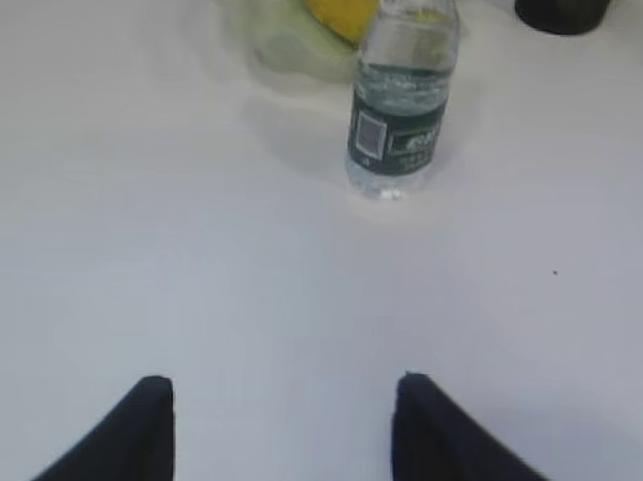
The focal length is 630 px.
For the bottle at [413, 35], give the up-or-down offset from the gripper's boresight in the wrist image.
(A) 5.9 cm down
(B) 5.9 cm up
(B) 5.9 cm up
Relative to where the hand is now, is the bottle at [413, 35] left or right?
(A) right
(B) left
(A) right
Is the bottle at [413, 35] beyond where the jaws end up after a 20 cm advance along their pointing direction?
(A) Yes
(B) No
(A) Yes
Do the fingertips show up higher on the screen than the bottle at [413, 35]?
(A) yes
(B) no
(B) no
